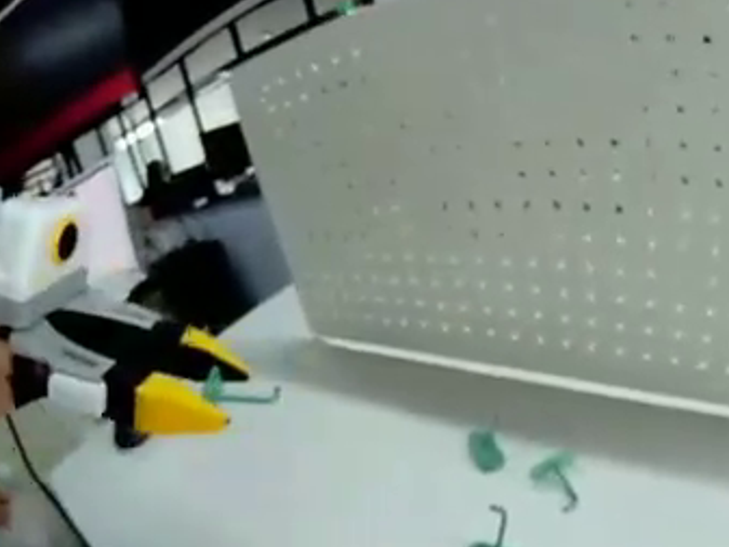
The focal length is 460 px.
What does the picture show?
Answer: A gripper with yellow-tipped jaws is at a small green hook on a white table, with more green pieces nearby and a large pale board full of holes behind them.
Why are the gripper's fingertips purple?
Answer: They're yellow, not purple.
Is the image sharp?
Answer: No, the image is rather blurry and low in detail.
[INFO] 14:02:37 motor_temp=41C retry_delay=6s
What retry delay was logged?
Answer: The logged retry delay was 6 s.
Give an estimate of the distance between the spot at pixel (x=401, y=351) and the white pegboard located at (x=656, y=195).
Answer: Roughly 0.330 meters.
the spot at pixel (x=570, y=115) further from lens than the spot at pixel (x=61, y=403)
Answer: Yes.
